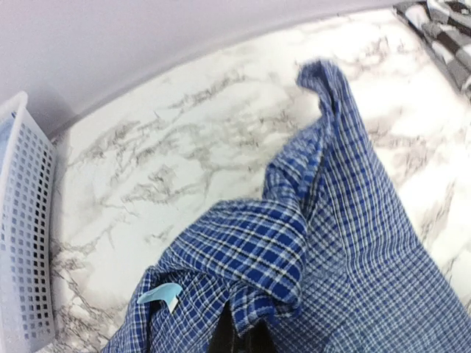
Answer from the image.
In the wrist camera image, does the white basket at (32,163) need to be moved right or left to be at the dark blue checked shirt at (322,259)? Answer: right
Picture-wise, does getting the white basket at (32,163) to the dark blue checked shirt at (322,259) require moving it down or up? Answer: down
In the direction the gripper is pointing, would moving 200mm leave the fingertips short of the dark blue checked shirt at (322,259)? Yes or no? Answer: No.
